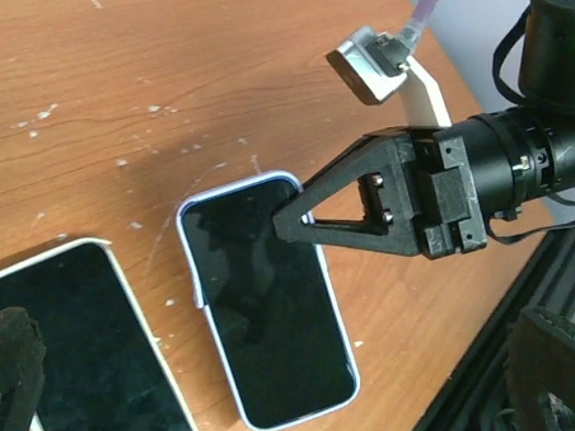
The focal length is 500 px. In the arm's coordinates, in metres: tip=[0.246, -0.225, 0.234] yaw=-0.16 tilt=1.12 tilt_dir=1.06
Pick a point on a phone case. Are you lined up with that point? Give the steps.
Phone case: pixel (263, 177)
Where the gripper would land if it went straight down: (25, 423)
Gap right in the picture: about 0.079 m
Gap up in the picture: about 0.123 m
Picture right, in the arm's axes = (cos(yaw), sin(yaw)) = (cos(-0.16), sin(-0.16)) = (0.987, -0.159)
Picture up, in the arm's axes = (-sin(yaw), cos(yaw)) = (0.159, 0.987)
Move = gap right * picture right + gap up * picture up = 0.079 * (0.987, -0.159) + 0.123 * (0.159, 0.987) = (0.098, 0.109) m
Goal = tip + move = (0.246, -0.225) + (0.098, 0.109) = (0.344, -0.116) m
Length of the move = sqrt(0.098^2 + 0.109^2) = 0.147 m
Lined up (within 0.02 m)? 0.147 >= 0.02, so no
